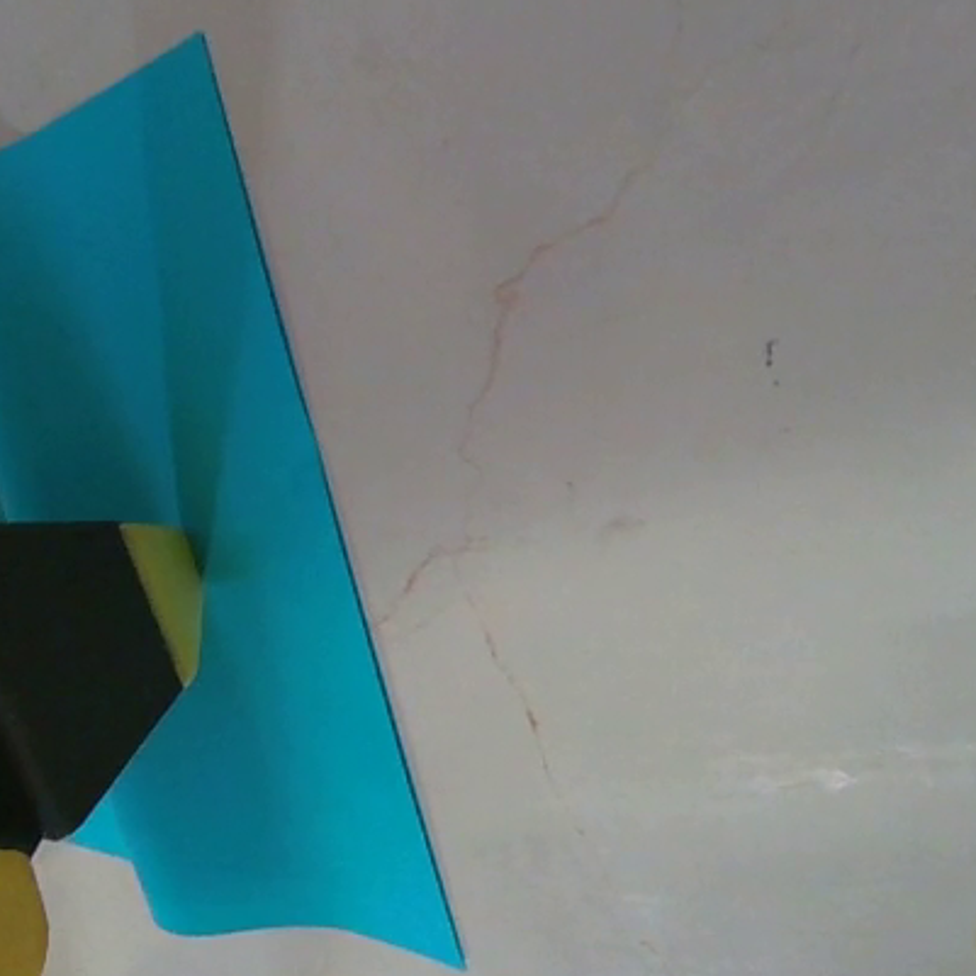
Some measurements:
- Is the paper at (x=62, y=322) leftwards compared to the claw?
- yes
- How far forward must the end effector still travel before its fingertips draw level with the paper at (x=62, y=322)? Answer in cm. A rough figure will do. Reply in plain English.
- Something like 15 centimeters.
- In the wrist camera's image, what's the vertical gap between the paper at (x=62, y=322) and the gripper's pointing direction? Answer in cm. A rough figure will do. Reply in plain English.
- Should be 2 centimeters up.
